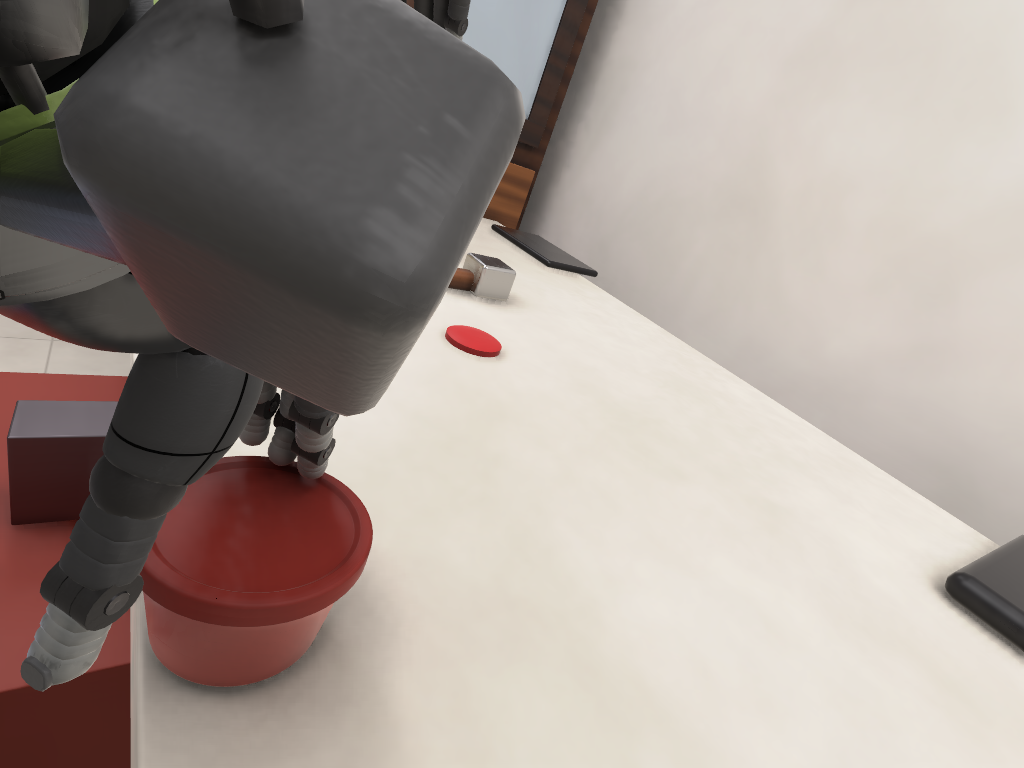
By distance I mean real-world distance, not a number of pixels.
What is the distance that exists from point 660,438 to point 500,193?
38.05 inches

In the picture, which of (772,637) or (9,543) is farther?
(9,543)

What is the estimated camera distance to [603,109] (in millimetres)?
1274

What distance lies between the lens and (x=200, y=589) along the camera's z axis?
16.0 centimetres

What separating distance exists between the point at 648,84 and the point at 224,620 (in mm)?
1295

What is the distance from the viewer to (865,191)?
82.0cm

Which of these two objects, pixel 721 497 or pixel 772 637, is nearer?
pixel 772 637

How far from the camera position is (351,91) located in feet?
0.084

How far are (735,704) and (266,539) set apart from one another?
231 millimetres

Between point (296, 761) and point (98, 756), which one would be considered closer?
point (296, 761)

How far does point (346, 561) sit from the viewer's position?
19.0cm

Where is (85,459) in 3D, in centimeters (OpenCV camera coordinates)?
(-39.2, 6.9, 49.5)

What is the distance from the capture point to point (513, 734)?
0.691 ft

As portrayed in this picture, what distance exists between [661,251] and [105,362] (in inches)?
60.49

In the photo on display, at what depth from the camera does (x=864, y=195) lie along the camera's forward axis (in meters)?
0.821

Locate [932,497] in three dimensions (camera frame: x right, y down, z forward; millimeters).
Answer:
(578, 156, 740)

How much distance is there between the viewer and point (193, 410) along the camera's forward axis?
114mm

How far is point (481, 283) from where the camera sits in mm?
702

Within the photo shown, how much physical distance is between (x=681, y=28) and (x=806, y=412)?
2.682 ft

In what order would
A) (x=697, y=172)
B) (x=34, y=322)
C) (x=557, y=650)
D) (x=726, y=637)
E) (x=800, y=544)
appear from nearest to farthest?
(x=34, y=322) < (x=557, y=650) < (x=726, y=637) < (x=800, y=544) < (x=697, y=172)

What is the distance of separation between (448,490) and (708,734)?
18.1cm

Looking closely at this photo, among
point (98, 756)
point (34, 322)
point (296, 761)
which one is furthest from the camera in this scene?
point (98, 756)

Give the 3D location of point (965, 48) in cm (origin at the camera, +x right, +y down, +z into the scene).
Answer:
(61.3, -45.4, 72.9)
